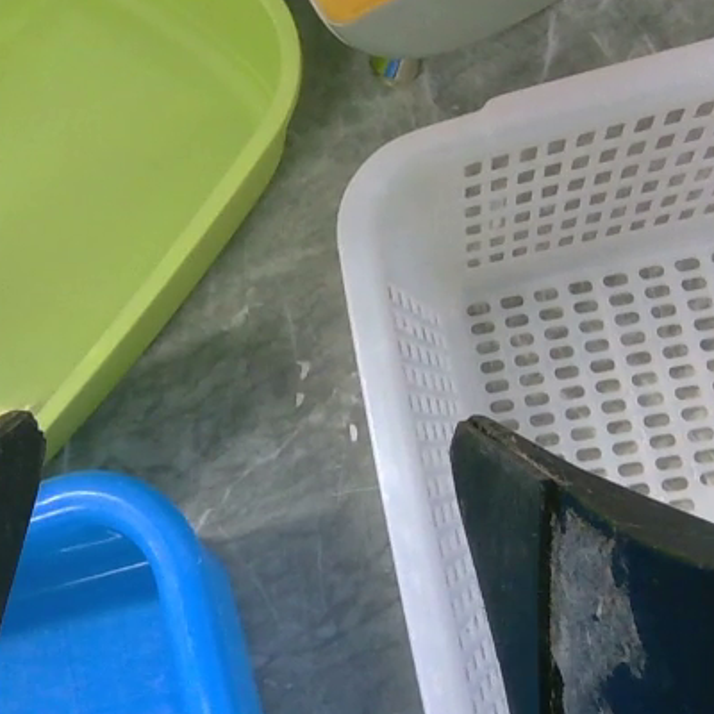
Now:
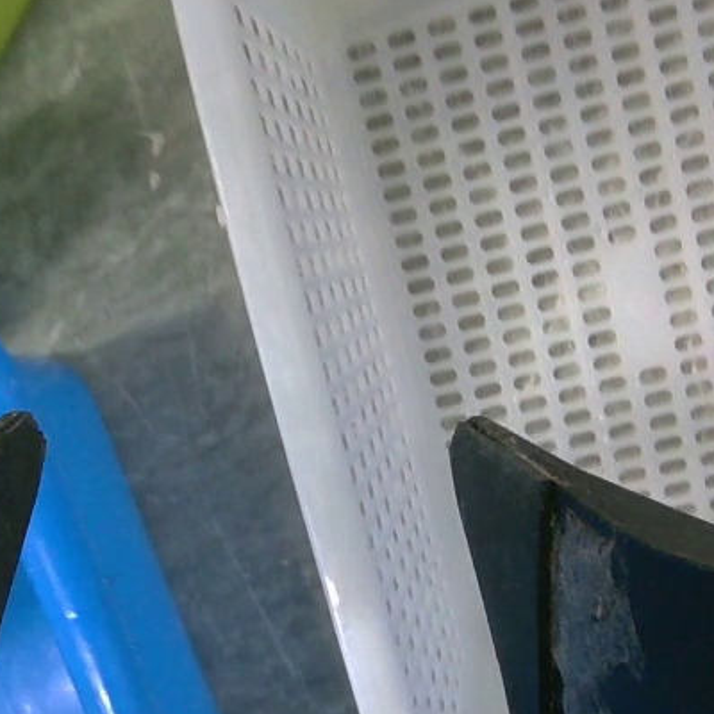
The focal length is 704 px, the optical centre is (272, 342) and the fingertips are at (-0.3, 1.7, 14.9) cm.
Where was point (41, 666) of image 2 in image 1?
out of view
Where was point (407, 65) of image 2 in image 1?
[517, 322]
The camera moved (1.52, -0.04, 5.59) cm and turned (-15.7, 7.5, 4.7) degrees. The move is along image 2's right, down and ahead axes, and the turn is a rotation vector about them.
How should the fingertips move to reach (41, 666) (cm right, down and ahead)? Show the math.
Match in image 1: out of view, so can't triangulate
Estimated depth: about 31.6 cm
Right of the camera: about -10.5 cm
Down from the camera: about 14.7 cm
From the fingertips = (right, down, depth) - fingertips = (-10.5, 14.7, 31.6) - (-0.3, 1.7, 14.9) = (-10.2, 13.0, 16.7) cm
Between the fingers? no
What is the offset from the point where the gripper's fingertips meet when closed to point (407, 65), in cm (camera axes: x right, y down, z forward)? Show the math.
Match in image 1: (517, 322)
Lens distortion: small
Without the rotation = (517, 322) rotated by (15.7, -7.5, -4.7) degrees = (416, 110)
Shift in y = 110 - 65 = 45 px
Pixels from centre = 110 - 342 = -232 px
Depth = (focal length * move down - pixels from centre * move ahead) / shift = (704 * (-0.04) - (-232) * 5.59) / 45 = (-28.16 - (-1296.88)) / 45 = 1268.72 / 45 = 28.2 cm
Right of the camera = (x - centre x) * depth / focal length = (407 - 272) * 28.2 / 704 = 5.4 cm
Down from the camera = (y - centre y) * depth / focal length = (65 - 342) * 28.2 / 704 = -11.1 cm
From the fingertips = (right, down, depth) - fingertips = (5.4, -11.1, 28.2) - (-0.3, 1.7, 14.9) = (5.7, -12.8, 13.3) cm
Between the fingers? no
